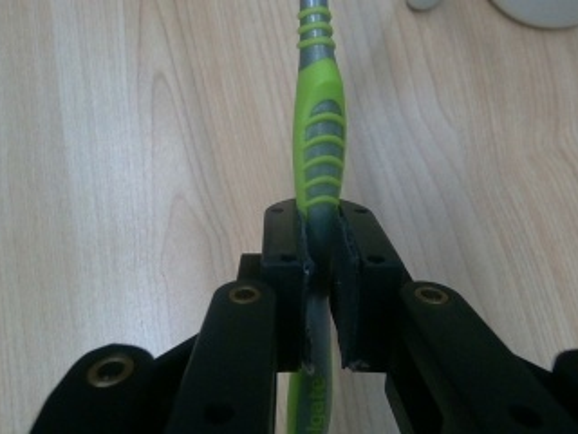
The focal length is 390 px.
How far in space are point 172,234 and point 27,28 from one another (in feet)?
0.404

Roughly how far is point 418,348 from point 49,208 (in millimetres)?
166

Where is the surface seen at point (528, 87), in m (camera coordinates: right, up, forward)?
(0.115, 0.062, 0.192)

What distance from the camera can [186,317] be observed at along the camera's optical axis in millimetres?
165

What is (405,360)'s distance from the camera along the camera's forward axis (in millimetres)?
70

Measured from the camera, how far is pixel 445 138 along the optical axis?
0.608 ft

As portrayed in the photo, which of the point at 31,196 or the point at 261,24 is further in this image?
the point at 261,24

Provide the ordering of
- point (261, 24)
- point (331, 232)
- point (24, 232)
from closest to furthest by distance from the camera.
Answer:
point (331, 232), point (24, 232), point (261, 24)

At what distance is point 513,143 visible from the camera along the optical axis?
18.7cm

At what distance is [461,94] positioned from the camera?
0.621ft

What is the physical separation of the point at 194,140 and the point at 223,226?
42 mm

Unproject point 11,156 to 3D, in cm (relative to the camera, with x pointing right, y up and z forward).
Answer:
(-12.5, 2.7, 17.1)

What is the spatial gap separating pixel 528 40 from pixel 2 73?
9.98 inches

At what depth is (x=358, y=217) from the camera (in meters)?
0.091

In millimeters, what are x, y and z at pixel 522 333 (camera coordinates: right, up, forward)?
(101, -50, 172)

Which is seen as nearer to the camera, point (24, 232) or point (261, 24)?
point (24, 232)

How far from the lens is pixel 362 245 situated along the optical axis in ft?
0.260

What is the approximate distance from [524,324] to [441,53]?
13.1 centimetres

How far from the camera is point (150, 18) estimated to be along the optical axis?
7.36 inches

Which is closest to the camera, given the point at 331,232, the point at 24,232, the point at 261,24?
the point at 331,232

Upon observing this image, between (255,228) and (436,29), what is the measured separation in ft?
0.434

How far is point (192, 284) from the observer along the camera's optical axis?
16.7cm
